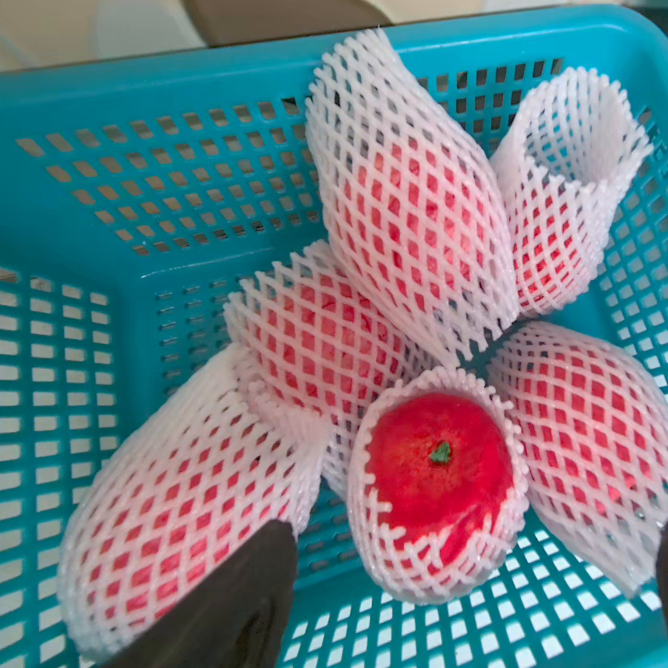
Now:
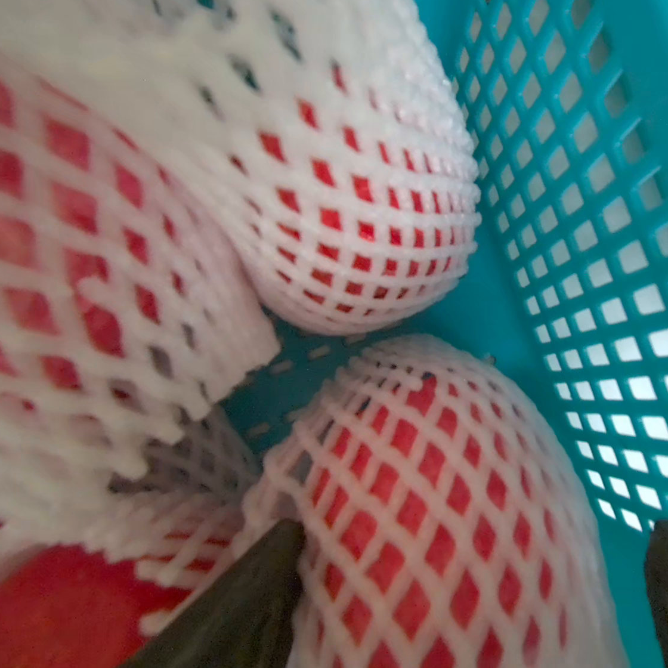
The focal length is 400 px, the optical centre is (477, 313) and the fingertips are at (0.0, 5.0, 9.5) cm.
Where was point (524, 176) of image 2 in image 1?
[609, 253]
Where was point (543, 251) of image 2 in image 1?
[616, 291]
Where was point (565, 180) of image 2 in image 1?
[632, 256]
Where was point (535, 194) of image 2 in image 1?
[614, 262]
